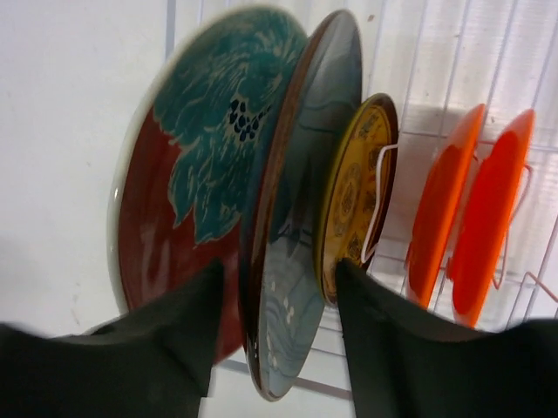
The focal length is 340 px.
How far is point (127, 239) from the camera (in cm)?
13.4
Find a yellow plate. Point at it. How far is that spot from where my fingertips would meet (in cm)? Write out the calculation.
Where the fingertips would meet: at (278, 265), depth ≈ 14.9 cm
Yellow plate: at (350, 202), depth ≈ 25.2 cm
Ahead = object depth - fingertip depth = 25.2 - 14.9 = 10.3 cm
Right of the fingertips ≈ 5.1 cm
Down from the fingertips ≈ -3.0 cm
Straight-line distance = √(ahead² + right² + down²) = √(10.3² + 5.1² + (-3.0)²) = 11.9 cm
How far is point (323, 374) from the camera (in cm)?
36.7
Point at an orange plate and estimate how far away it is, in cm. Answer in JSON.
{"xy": [489, 208], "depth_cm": 17.0}
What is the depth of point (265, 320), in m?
0.15
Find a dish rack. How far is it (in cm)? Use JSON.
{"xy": [445, 57], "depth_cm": 27.6}
